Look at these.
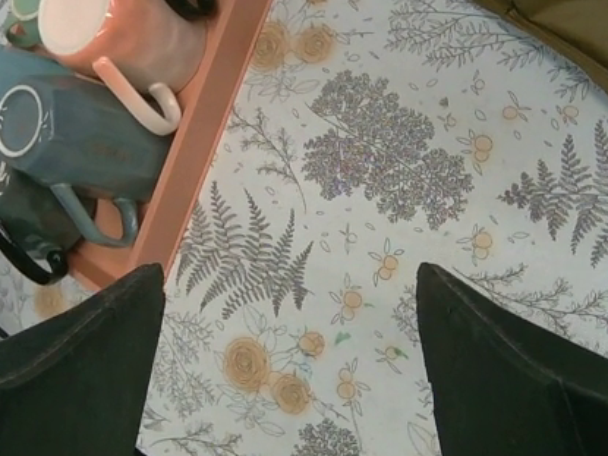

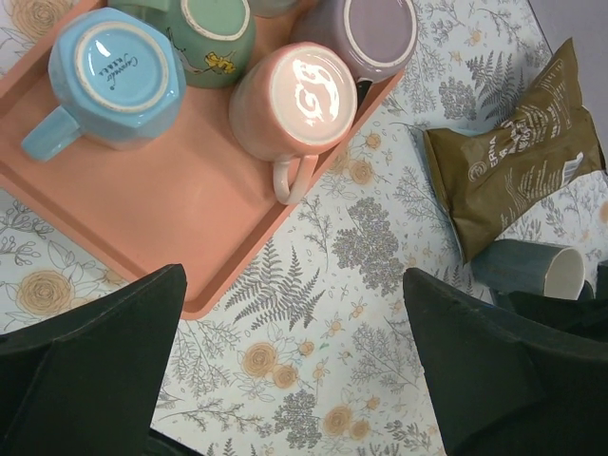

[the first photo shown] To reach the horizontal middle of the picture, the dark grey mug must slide right.
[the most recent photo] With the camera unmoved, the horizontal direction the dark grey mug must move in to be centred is left.
